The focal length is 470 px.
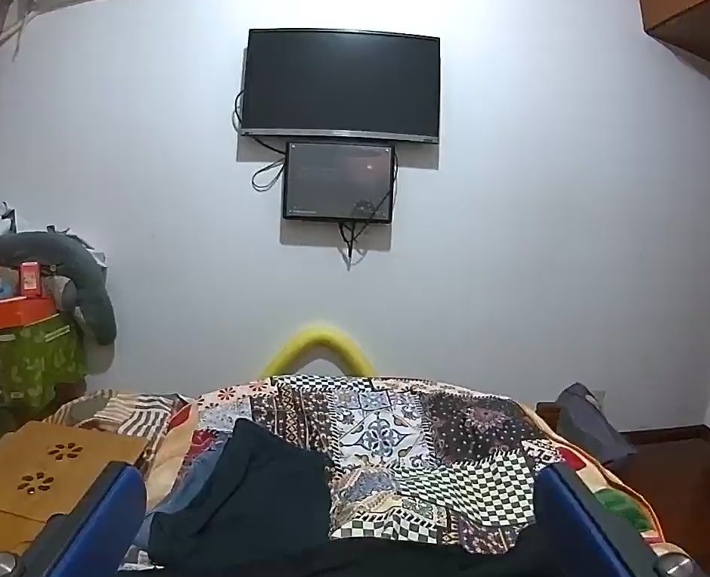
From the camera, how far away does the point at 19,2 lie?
4.835 feet

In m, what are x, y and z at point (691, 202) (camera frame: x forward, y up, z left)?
(1.816, 0.464, -1.637)

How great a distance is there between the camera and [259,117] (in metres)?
1.605

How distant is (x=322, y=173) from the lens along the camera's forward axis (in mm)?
1636

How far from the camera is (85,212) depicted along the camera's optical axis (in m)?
1.660

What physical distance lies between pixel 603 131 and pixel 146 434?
6.657 feet

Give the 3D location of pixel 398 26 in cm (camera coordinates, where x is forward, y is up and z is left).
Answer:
(164.5, 104.7, -17.9)

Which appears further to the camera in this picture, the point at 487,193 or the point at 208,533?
the point at 487,193

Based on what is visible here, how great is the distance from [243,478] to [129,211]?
1.367 m

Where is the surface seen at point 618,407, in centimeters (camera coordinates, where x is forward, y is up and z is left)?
(194.7, -54.7, -128.7)

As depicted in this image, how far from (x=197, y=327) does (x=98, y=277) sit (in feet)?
1.465

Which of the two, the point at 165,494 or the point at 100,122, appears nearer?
the point at 165,494

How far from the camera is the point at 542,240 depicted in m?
1.797

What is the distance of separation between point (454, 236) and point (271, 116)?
2.692ft

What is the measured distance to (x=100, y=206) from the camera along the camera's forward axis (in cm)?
166.3

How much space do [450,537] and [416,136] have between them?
1407 millimetres

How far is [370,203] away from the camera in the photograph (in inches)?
65.31

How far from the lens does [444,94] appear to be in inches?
66.63

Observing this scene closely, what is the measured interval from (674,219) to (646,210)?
0.192m

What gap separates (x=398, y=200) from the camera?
1739 mm

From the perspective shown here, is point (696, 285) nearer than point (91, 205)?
No

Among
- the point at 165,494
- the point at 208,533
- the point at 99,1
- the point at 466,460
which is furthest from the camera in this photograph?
the point at 99,1

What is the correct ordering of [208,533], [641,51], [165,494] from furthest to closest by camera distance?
[641,51] → [165,494] → [208,533]
